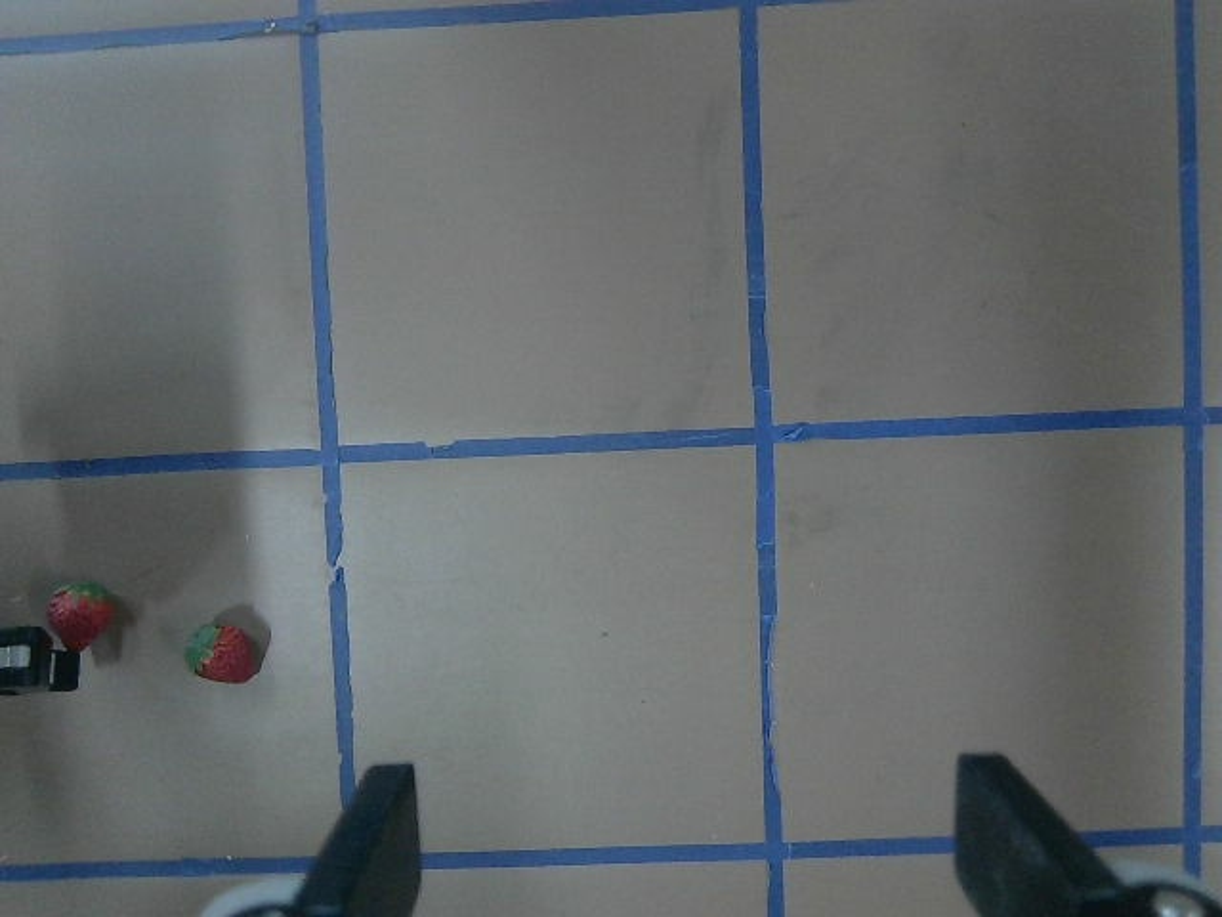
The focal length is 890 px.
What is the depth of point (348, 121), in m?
0.485
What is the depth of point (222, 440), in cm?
49.6
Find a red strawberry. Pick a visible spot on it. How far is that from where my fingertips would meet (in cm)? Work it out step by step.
Where the fingertips would meet: pixel (680, 780), depth ≈ 16.0 cm
Red strawberry: pixel (83, 606), depth ≈ 48.0 cm
Ahead = object depth - fingertip depth = 48.0 - 16.0 = 32.0 cm
Right of the fingertips ≈ -30.1 cm
Down from the fingertips ≈ 2.1 cm
Total distance = sqrt(ahead^2 + right^2 + down^2) = sqrt(32.0^2 + (-30.1)^2 + 2.1^2) = 44.0 cm
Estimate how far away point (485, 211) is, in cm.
48.7
